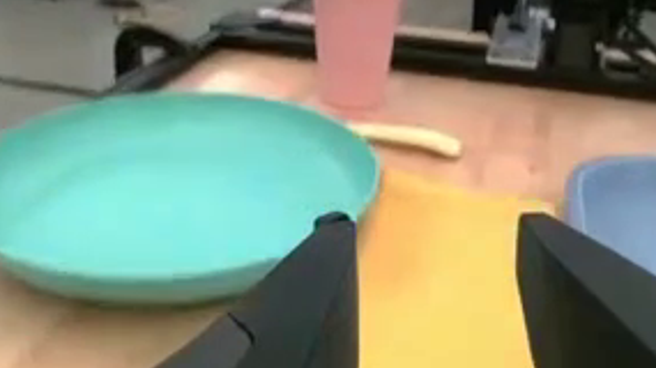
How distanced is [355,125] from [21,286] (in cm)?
28.0

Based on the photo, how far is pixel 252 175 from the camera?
518 mm

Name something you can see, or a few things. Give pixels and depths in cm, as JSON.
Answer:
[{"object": "napkin", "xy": [449, 320], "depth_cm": 37.1}]

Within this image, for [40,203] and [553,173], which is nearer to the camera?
[40,203]

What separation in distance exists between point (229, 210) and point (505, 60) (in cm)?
35.9

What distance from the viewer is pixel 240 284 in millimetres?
382

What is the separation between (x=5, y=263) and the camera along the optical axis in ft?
1.25

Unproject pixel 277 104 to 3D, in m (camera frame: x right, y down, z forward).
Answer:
(-0.037, -0.060, 0.551)

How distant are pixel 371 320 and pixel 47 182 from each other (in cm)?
24.4

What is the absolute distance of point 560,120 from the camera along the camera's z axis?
0.64 m

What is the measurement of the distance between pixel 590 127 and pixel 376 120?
18.4 centimetres

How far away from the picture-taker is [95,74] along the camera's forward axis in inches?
123.50

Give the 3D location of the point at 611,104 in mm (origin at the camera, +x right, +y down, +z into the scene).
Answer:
(264, -74, 680)

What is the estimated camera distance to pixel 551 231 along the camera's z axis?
9.8 cm

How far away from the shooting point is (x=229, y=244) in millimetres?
453

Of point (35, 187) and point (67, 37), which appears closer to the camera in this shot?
point (35, 187)

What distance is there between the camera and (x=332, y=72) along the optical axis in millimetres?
645

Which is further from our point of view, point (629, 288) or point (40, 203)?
point (40, 203)
